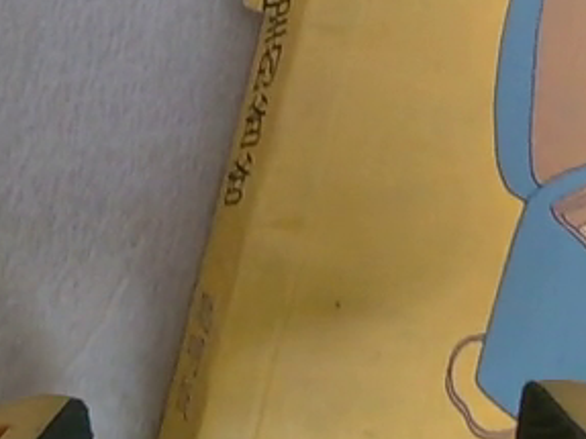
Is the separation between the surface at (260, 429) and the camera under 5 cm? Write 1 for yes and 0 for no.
0
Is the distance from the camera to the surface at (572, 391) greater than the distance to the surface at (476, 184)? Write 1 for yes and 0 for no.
0
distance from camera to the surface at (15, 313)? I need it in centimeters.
10.2 cm.
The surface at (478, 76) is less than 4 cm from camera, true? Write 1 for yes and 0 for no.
0
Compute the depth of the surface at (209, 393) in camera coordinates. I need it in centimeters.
10.2 cm.
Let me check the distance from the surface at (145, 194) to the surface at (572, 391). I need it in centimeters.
5.7 cm.
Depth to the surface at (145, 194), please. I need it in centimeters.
10.6 cm.
